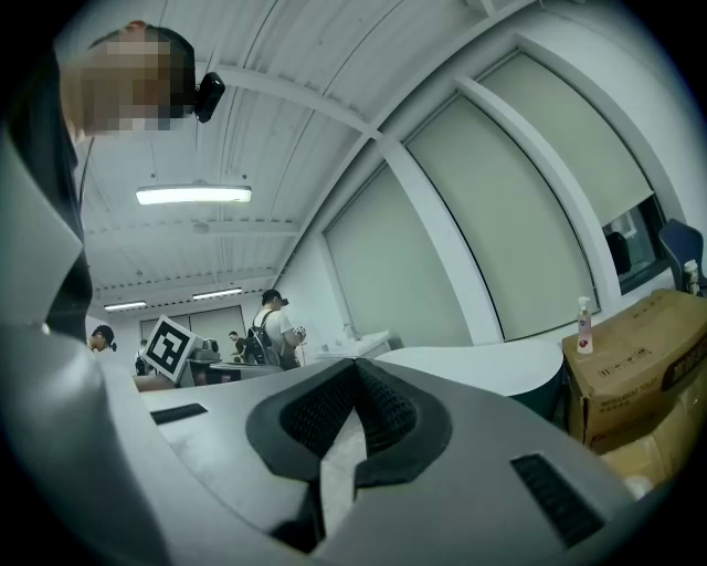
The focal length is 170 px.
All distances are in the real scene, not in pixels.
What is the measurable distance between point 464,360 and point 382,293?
109.5 centimetres

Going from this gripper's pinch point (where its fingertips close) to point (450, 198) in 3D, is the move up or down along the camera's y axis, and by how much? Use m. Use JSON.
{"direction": "up", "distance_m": 0.738}

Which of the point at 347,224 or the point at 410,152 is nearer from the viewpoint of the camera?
the point at 410,152

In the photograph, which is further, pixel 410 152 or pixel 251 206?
pixel 251 206

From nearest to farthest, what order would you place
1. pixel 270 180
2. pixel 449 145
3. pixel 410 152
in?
1. pixel 449 145
2. pixel 410 152
3. pixel 270 180

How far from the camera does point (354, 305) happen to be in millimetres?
2337

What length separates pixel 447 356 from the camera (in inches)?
45.96

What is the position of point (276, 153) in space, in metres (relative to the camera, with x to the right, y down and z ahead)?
(-0.813, -1.333, 1.413)

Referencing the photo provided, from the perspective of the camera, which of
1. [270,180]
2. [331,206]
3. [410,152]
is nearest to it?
[410,152]

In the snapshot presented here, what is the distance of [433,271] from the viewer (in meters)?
1.424

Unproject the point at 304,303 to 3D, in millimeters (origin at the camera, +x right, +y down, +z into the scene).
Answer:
(-1001, 489, 3264)

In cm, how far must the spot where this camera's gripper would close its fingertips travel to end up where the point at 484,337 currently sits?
138.2

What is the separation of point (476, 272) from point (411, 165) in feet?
3.473

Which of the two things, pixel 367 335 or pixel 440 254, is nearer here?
pixel 440 254

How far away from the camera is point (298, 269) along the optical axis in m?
3.267

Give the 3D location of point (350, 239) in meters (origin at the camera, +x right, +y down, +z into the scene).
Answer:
(-0.042, -0.546, 2.229)

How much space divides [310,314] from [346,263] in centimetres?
135.6

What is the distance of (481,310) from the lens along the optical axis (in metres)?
1.024

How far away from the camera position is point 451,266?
3.815 ft

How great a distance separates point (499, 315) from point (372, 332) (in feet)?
4.780

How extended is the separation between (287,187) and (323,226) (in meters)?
0.797

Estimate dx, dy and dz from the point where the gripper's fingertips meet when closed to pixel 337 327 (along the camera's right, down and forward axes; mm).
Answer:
(-238, 676, 2325)

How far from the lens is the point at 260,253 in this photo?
3.217 meters

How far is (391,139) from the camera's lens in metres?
1.346

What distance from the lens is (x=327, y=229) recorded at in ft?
8.566

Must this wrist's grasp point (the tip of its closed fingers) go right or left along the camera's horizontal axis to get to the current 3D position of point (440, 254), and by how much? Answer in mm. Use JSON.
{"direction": "right", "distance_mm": 688}

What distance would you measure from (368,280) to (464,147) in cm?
169.9
